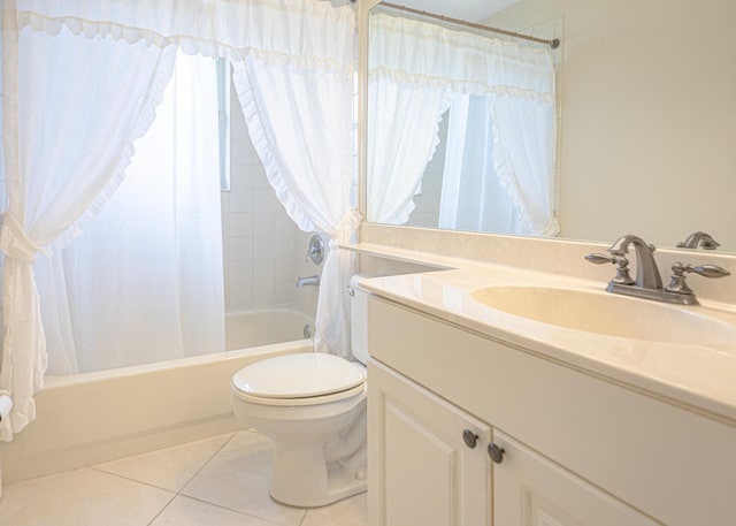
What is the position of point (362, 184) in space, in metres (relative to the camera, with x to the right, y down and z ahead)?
(-0.02, -0.37, 2.14)

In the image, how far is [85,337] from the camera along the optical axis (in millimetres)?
1851

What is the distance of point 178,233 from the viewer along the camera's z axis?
195cm

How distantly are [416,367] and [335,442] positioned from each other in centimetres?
94

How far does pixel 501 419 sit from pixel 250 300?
2.33m

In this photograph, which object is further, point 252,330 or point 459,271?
point 252,330

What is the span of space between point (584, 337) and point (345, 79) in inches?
68.2

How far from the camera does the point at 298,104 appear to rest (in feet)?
6.39

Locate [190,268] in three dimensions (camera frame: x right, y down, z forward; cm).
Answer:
(-78, 3, 199)

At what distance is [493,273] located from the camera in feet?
4.04

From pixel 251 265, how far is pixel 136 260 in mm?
979

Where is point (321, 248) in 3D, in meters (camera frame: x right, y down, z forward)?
(-0.26, -0.08, 2.50)

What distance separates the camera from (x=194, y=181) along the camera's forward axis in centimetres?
194

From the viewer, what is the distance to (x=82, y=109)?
5.28ft

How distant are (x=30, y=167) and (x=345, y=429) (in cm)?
144

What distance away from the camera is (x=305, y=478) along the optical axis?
5.09 feet

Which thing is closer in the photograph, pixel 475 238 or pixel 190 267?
pixel 475 238

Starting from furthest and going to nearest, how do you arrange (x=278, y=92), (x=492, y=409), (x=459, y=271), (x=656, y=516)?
1. (x=278, y=92)
2. (x=459, y=271)
3. (x=492, y=409)
4. (x=656, y=516)

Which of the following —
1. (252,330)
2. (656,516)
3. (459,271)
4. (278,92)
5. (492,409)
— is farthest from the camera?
(252,330)

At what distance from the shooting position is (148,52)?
1.68 m

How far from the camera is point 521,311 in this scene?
1.03 m

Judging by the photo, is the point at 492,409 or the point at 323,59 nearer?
the point at 492,409

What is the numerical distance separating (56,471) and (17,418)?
12.2 inches
